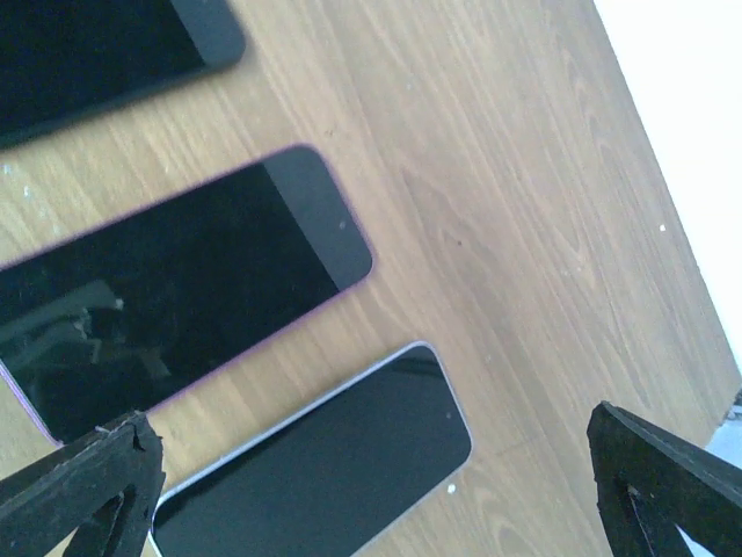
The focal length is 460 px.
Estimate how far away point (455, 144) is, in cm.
26.6
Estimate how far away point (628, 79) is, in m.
0.367
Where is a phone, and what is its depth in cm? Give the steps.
Position in the image: (117, 318)
Edges: (143, 211), (210, 370)
Size in the image = √((210 − 143)² + (370 − 211)²) = 173 px
True size ≈ 6.8 cm
Distance = focal length × true size ÷ size in the image = 460 × 6.8 ÷ 173 = 18.1 cm
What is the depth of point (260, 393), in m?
0.198
